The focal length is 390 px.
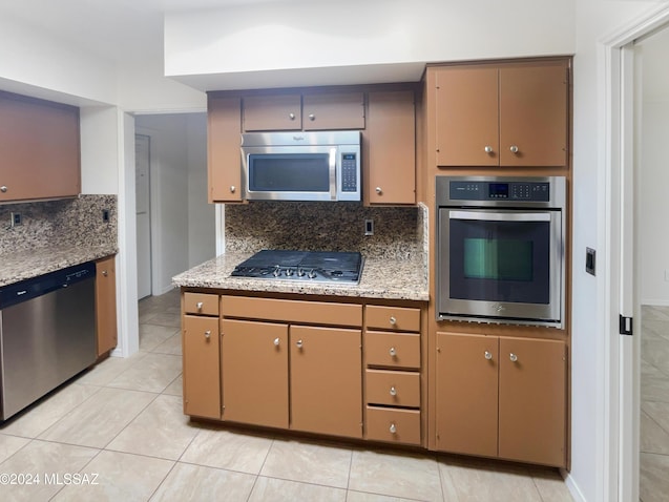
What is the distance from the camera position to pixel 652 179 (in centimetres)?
357

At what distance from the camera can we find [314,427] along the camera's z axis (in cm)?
214

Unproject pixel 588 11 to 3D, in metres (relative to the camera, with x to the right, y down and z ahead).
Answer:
(1.07, -1.01, 1.64)

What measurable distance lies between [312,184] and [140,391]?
192 cm

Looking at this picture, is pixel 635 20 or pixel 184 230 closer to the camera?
pixel 635 20

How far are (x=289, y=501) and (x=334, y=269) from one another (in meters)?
1.15

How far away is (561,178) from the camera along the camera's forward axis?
1.81 m

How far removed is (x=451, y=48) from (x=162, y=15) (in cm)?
160

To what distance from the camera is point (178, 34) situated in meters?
2.12

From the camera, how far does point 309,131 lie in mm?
2342

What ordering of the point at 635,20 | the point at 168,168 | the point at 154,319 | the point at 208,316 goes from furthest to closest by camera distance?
the point at 168,168
the point at 154,319
the point at 208,316
the point at 635,20

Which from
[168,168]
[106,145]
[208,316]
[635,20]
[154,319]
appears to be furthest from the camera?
[168,168]

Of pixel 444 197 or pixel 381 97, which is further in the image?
pixel 381 97

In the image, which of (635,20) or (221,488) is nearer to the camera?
(635,20)

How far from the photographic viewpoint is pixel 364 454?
213cm

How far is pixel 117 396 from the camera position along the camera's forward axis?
270 cm

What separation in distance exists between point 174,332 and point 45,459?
6.09ft

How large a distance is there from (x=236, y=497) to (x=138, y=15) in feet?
8.48

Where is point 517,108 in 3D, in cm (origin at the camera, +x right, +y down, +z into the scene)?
(86, -67, 184)

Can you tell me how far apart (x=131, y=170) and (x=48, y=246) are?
938 mm

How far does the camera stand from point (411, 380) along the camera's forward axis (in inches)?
79.5

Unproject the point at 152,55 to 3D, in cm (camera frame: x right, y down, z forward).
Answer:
(-133, -143, 286)

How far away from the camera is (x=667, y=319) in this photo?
358cm
